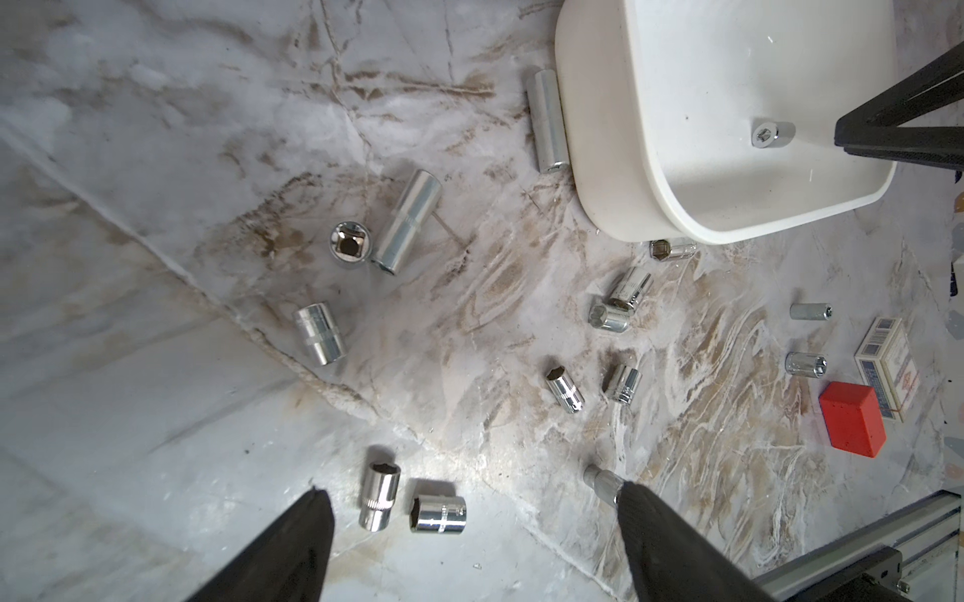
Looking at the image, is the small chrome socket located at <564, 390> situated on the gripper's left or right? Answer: right
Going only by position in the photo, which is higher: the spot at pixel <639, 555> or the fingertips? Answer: The fingertips
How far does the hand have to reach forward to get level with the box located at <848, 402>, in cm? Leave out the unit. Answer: 17.7
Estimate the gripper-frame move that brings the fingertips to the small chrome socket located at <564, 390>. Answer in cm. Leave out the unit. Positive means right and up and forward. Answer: [5.1, -3.8, 9.4]
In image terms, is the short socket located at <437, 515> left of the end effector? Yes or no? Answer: Yes
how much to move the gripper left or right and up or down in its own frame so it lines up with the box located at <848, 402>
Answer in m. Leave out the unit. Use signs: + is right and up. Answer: [0.338, -0.118]
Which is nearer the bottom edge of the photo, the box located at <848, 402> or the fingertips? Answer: The fingertips
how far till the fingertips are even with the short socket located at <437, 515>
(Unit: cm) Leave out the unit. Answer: 4.4
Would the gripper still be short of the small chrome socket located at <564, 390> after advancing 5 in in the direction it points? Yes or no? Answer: No
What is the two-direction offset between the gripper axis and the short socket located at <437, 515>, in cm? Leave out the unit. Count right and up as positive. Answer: [-1.9, -6.9]
